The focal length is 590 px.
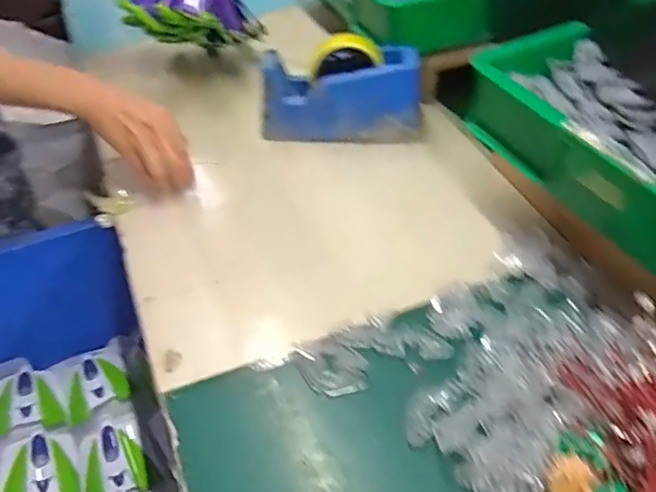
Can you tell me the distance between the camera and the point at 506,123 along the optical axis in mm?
534

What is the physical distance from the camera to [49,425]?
2.547ft

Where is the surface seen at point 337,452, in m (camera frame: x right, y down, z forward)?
(0.008, 0.166, 0.473)

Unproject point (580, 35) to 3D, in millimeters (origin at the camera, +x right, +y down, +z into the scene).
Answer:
(251, -209, 585)

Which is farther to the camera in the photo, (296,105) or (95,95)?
(296,105)

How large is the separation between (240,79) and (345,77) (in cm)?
21.5

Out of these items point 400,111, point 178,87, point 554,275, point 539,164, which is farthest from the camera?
point 178,87

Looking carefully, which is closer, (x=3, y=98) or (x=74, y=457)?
(x=3, y=98)

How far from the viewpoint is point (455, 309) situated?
550 mm

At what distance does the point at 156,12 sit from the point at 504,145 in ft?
1.612

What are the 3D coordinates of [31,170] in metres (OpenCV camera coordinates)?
(-0.553, -0.141, 1.097)

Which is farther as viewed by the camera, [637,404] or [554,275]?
[554,275]

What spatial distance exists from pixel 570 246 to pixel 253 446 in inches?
14.72

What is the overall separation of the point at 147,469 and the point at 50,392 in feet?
0.647

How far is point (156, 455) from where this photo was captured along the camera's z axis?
70.5 centimetres

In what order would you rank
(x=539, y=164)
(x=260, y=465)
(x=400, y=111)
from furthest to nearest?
(x=400, y=111), (x=539, y=164), (x=260, y=465)

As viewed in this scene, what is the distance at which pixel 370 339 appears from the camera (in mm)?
535

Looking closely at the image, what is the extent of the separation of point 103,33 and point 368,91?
828 millimetres

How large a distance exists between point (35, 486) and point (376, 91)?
62.0 cm

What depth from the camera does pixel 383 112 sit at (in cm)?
72.1

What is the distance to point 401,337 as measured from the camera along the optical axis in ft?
1.762

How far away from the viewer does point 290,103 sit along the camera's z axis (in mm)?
723

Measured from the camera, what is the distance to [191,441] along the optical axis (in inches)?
18.76
